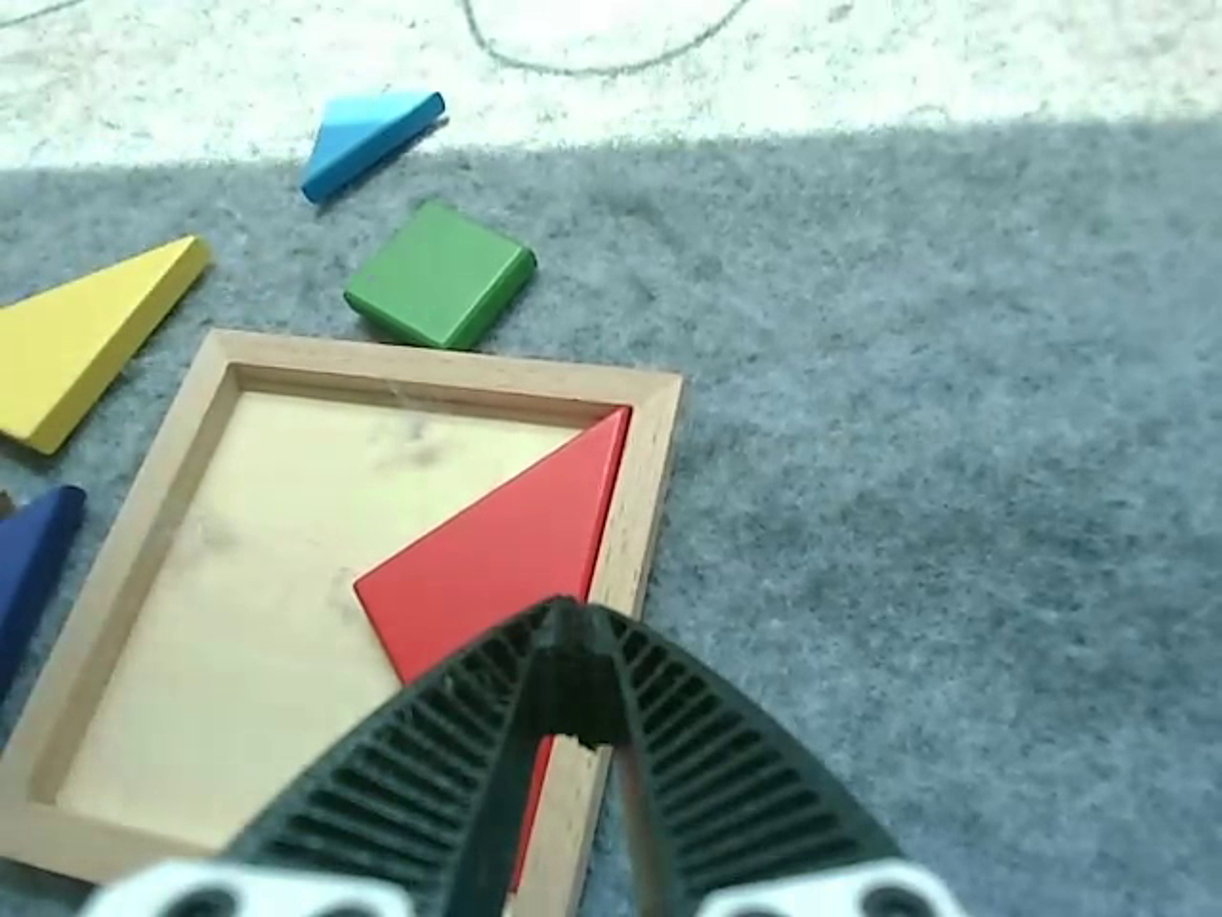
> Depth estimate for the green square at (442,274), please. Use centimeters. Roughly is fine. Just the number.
21
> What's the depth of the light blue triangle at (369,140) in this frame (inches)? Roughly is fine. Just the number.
9
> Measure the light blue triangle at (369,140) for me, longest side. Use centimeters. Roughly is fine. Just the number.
4
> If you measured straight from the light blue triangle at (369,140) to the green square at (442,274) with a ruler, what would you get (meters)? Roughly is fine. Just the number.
0.06
